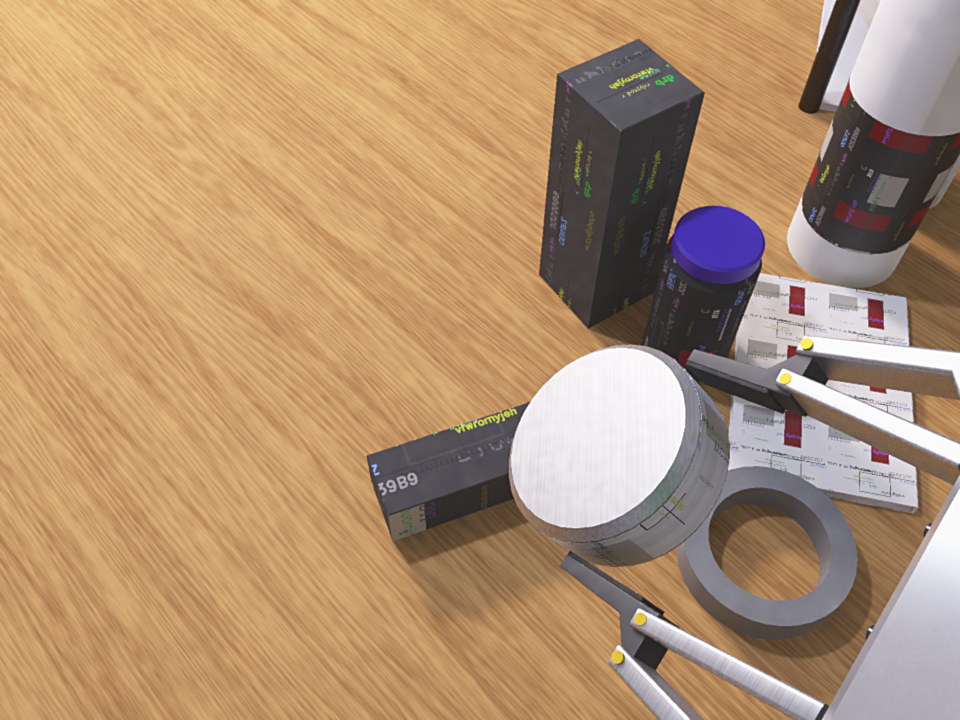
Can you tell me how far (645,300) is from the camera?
2.383 ft

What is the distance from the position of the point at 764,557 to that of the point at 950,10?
0.348 meters

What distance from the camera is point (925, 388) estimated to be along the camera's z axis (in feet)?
1.035

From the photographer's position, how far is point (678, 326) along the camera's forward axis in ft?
2.068

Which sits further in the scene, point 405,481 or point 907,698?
point 405,481

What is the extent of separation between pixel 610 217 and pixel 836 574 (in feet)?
0.866

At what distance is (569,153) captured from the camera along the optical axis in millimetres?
614

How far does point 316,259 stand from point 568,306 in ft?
0.671

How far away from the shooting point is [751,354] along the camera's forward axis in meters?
0.686

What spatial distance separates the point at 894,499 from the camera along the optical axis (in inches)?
24.36

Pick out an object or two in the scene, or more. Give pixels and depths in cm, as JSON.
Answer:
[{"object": "box", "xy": [614, 177], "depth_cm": 58.2}, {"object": "jar", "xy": [704, 283], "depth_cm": 59.3}]

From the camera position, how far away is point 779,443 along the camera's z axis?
2.109 feet

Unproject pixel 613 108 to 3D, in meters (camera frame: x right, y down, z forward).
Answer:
(0.080, -0.151, 0.563)

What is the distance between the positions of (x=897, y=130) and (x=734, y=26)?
36.5 centimetres

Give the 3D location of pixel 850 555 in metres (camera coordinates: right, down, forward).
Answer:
(0.230, 0.121, 0.580)

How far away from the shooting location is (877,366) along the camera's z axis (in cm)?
31.7

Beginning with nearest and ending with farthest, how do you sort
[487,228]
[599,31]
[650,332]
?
[650,332] < [487,228] < [599,31]

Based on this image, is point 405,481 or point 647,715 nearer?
point 647,715
